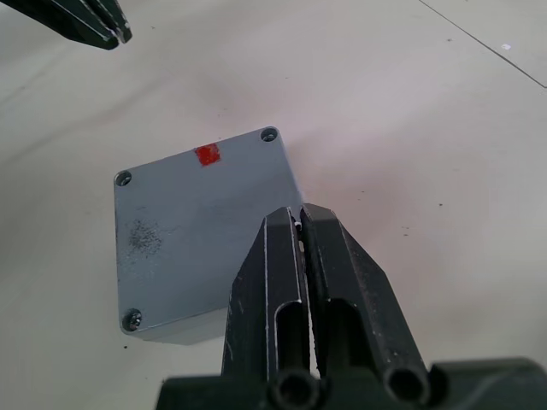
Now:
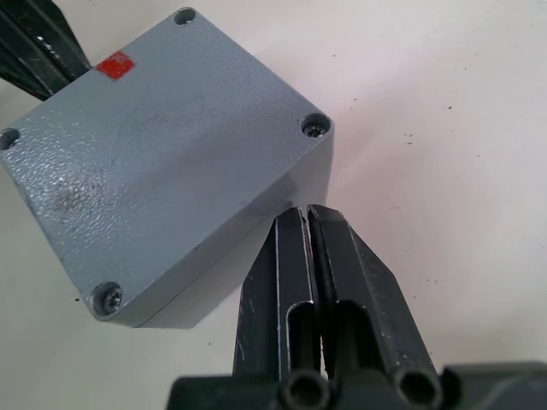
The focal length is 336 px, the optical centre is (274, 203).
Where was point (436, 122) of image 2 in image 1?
[432, 215]
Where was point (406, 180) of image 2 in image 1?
[402, 266]
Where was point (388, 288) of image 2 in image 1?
on the gripper
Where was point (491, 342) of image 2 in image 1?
out of view
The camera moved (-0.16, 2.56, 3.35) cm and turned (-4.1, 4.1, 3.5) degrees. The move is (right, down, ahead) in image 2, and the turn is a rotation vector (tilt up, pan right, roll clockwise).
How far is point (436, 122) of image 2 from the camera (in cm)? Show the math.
In image 1: (432, 215)
Lens distortion: small
Corrected for the turn = (432, 215) rotated by (4.1, -4.1, -3.5) degrees = (403, 182)
Shift in y = 182 - 122 = 60 px
Pixels from centre = 182 - 203 = -21 px
Depth = (focal length * move down - pixels from centre * move ahead) / shift = (336 * 2.56 - (-21) * 3.35) / 60 = (860.16 - (-70.35)) / 60 = 930.51 / 60 = 15.5 cm
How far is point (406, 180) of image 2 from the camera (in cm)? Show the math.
In image 1: (402, 266)
Lens distortion: small
Corrected for the turn = (402, 266) rotated by (4.1, -4.1, -3.5) degrees = (377, 233)
Shift in y = 233 - 180 = 53 px
Pixels from centre = 233 - 203 = 30 px
Depth = (focal length * move down - pixels from centre * move ahead) / shift = (336 * 2.56 - 30 * 3.35) / 53 = (860.16 - 100.5) / 53 = 759.66 / 53 = 14.3 cm
